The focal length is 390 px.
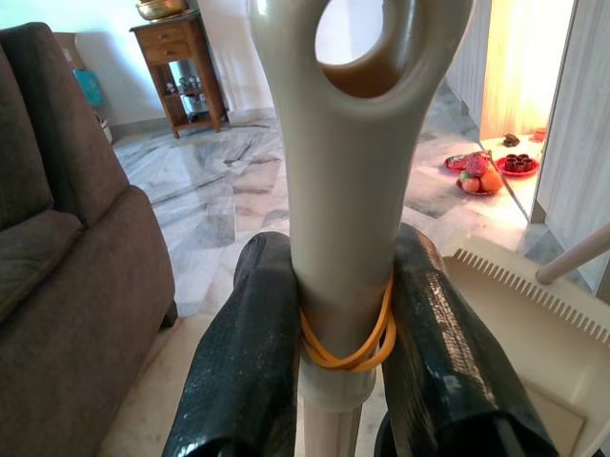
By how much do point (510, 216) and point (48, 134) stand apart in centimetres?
135.5

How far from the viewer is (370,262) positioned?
70 millimetres

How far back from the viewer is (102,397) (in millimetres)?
819

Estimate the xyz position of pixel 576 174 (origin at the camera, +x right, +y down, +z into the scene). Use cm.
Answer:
(68.4, -13.4, 99.6)

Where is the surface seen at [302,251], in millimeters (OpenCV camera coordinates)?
(-1, 5, 72)

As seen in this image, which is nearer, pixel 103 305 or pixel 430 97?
pixel 430 97

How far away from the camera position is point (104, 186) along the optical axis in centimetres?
88.6

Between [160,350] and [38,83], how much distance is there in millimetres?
735

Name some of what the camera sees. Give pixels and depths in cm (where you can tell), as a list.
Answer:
- yellow rubber band [337, 364]
- beige broom handle [348, 182]: 6.1 cm

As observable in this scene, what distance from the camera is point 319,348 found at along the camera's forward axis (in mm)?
79

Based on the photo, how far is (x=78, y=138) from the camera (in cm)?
84.5

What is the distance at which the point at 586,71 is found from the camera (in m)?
0.92

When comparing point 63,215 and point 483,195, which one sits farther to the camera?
point 483,195

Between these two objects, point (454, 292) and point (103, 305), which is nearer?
point (454, 292)

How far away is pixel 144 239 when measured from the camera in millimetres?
963

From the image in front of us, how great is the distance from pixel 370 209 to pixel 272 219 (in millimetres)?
1517

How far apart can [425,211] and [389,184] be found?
1.44 meters

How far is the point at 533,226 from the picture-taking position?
1273 mm
